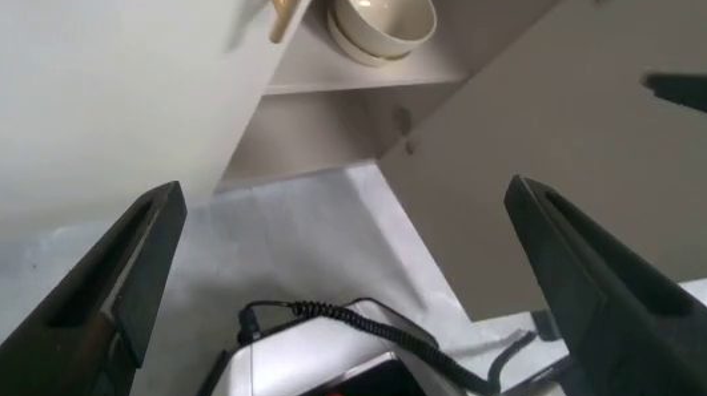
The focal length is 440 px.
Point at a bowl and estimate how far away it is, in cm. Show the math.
Location: (381, 11)
Endpoints: (328, 16), (436, 16)
Size in pixels = 436 - 328 = 108 px
True size ≈ 15.5 cm
Distance from the camera = focal length × true size / size in pixels = 440 × 15.5 / 108 = 63.1 cm
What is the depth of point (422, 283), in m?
1.019
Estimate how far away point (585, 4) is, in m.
0.537
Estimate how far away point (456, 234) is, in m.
0.823
